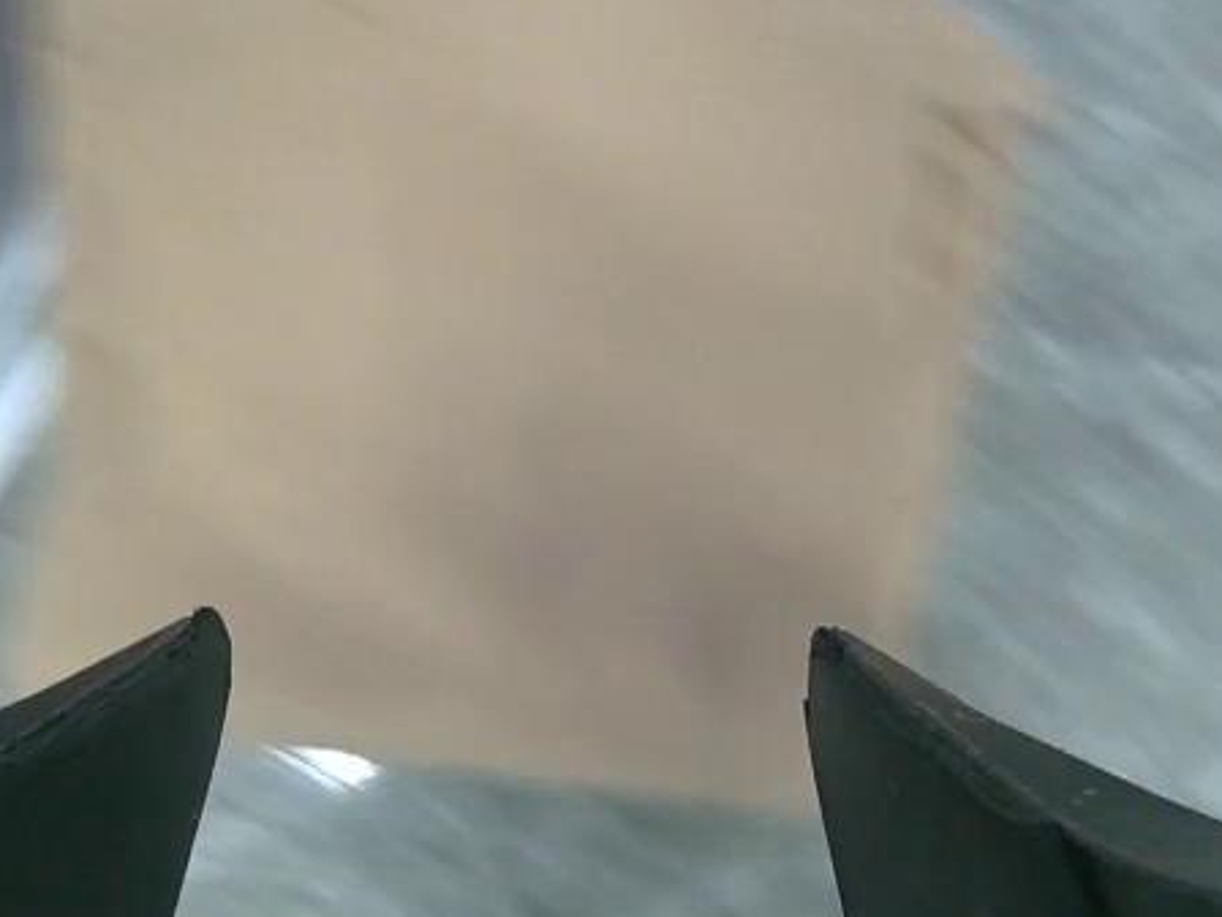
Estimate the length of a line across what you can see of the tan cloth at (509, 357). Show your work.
Actual span ≈ 24.9 cm
Endpoints: (62, 314), (956, 400)
Apparent span = √((956 − 62)² + (400 − 314)²) = 898 px
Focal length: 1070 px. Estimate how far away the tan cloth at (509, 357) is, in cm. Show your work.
Depth = focal length × actual span ÷ apparent span = 1070 × 24.9 ÷ 898 = 29.7 cm
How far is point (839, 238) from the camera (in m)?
0.30
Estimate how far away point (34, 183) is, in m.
0.29
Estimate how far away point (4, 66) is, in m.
0.27
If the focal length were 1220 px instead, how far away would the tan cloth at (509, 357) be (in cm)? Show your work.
Depth = focal length × actual span ÷ apparent span = 1220 × 24.9 ÷ 898 = 33.8 cm
